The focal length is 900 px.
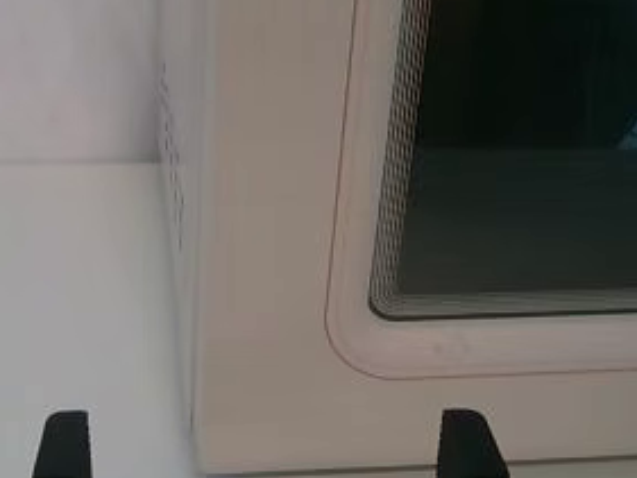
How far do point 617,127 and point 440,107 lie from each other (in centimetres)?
5.8

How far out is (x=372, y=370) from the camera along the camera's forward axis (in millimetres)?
303

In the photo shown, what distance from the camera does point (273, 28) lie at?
234 mm

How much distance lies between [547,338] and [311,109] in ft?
0.394

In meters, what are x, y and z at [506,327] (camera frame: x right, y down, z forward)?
(0.060, 0.028, 0.306)

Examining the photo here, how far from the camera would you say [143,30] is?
52.7 cm

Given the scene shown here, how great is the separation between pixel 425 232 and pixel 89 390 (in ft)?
0.593

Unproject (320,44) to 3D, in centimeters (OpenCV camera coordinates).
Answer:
(0.0, -5.2, 23.9)

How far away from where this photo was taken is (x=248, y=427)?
307 millimetres

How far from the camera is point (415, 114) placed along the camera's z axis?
0.261 metres

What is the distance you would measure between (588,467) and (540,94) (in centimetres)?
16.2

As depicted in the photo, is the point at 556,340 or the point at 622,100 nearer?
the point at 622,100

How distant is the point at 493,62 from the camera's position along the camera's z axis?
259 mm

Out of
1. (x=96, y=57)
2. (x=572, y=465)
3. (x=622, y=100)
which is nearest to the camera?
(x=622, y=100)

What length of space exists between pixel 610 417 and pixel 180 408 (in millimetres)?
168

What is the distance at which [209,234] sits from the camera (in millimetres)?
263

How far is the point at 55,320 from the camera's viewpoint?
16.75 inches

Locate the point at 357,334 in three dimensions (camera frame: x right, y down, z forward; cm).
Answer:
(1.1, 2.9, 29.4)

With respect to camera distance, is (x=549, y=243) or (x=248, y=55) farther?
(x=549, y=243)

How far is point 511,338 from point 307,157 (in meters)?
0.100

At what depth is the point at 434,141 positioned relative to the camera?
26.7cm

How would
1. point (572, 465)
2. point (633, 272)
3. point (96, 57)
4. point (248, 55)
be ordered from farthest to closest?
point (96, 57) > point (572, 465) > point (633, 272) > point (248, 55)

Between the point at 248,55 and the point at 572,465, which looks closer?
the point at 248,55
